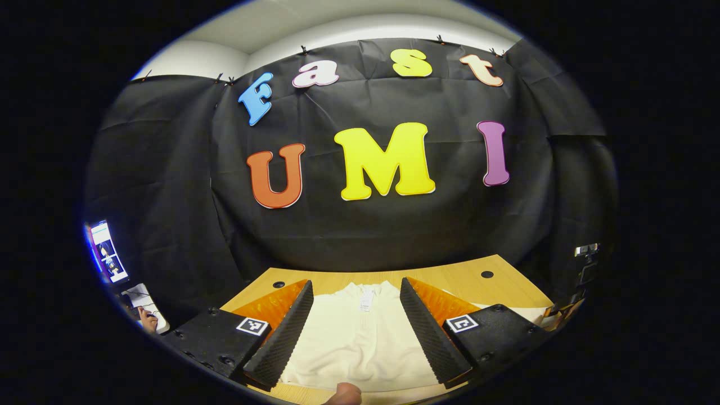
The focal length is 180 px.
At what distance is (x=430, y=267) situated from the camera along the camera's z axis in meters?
0.660

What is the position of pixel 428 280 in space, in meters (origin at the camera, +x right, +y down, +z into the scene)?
(0.254, 0.297, 0.561)

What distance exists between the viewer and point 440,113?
544mm

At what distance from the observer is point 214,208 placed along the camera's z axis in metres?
0.716

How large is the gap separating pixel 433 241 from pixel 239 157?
977 millimetres

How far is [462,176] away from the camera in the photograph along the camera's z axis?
0.567 m

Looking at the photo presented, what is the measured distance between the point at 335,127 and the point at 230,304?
33.85 inches

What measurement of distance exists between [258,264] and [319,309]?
0.553 m

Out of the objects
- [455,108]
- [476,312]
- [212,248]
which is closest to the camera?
[476,312]

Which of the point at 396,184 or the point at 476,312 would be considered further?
the point at 396,184

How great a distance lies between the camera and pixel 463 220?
611mm

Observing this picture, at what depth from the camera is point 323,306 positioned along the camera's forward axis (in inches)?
19.16

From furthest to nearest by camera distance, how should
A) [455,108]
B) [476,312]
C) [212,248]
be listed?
[212,248]
[455,108]
[476,312]

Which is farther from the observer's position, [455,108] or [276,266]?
[276,266]

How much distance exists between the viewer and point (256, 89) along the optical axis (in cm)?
63.0

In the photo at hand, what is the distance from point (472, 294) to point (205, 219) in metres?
1.187

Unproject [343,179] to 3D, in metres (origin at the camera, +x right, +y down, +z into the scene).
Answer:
(-0.050, -0.121, 0.653)

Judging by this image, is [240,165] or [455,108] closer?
[455,108]

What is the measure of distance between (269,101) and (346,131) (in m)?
0.465

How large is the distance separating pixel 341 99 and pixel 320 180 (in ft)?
1.284

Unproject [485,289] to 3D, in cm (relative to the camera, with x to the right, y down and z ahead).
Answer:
(40.9, 29.6, 40.7)

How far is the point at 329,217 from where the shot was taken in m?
0.691

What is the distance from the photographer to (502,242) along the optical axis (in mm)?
564
